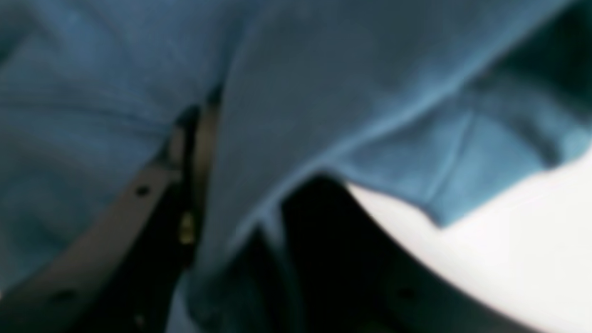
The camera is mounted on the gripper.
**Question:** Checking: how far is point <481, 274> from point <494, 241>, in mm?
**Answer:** approx 12 mm

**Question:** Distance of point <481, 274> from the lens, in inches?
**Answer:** It's 5.2 in away.

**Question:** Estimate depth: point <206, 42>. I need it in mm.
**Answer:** Looks like 113 mm.

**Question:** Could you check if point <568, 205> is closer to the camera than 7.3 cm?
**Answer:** no

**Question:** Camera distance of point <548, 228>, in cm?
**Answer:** 12.5 cm or so.

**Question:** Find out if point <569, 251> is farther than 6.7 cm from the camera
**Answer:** yes

